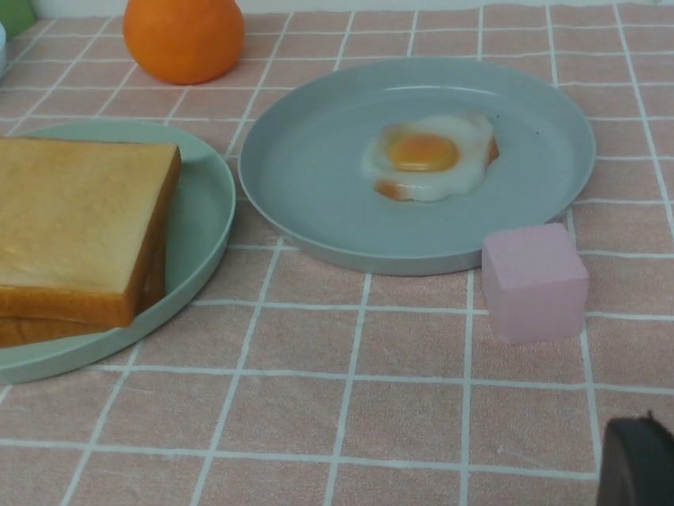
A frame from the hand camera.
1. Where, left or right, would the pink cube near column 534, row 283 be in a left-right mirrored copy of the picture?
Left.
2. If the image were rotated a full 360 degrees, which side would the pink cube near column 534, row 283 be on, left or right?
Right.
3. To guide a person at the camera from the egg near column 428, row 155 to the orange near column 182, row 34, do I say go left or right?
Left.
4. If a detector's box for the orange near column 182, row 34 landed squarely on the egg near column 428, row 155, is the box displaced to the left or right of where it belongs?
Right.
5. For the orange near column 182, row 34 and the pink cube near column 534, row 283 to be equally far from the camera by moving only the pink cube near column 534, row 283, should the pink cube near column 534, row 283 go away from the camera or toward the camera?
Away from the camera.
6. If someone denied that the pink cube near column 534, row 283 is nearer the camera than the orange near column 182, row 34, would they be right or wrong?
Wrong.
